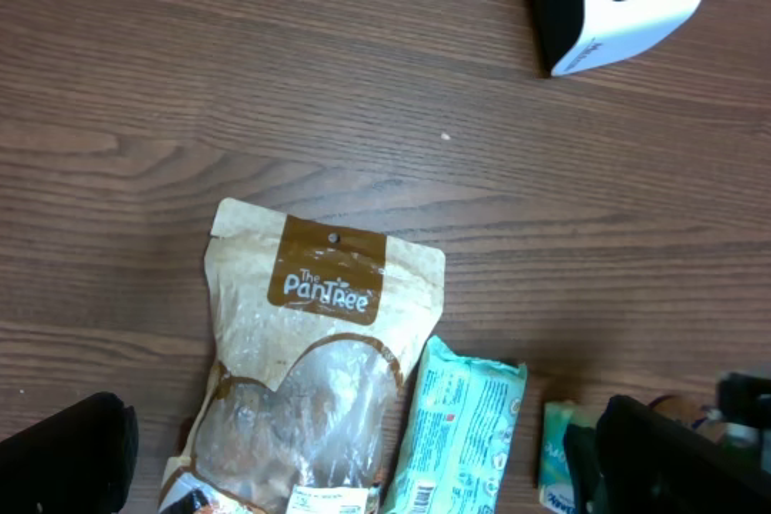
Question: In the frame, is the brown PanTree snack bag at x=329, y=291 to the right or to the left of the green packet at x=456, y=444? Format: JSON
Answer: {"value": "left"}

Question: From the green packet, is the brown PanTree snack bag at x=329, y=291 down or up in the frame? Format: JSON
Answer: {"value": "up"}

